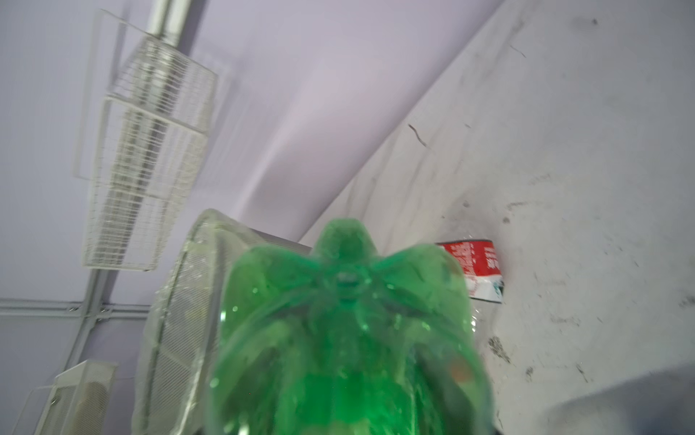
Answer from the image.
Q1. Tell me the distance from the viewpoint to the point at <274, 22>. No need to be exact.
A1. roughly 35 cm

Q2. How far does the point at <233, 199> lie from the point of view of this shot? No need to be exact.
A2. roughly 55 cm

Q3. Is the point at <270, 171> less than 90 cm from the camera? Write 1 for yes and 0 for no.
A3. 1

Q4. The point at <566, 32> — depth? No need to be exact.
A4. roughly 31 cm

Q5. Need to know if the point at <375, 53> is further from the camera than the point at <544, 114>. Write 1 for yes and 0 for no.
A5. 1

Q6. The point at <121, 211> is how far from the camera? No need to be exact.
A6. roughly 48 cm

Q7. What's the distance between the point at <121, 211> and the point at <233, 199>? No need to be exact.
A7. roughly 20 cm

